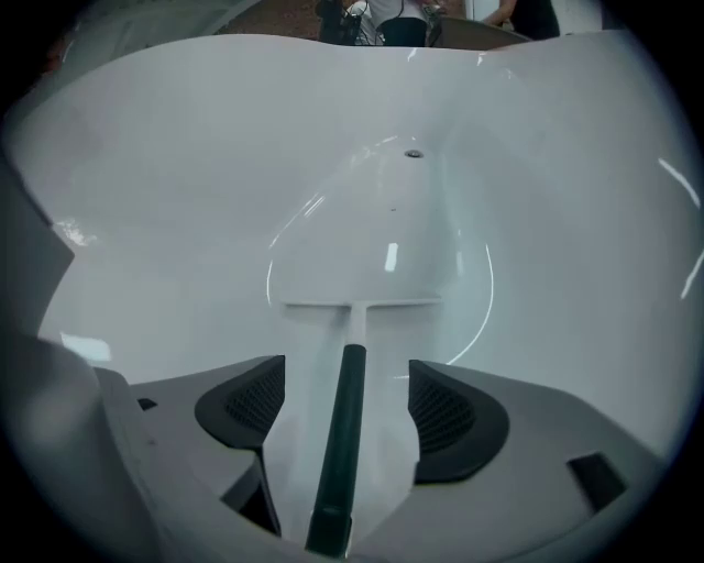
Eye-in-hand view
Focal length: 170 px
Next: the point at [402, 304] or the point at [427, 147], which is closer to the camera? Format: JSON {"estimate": "point at [402, 304]"}
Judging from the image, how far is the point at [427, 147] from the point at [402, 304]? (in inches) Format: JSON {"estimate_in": 23.2}
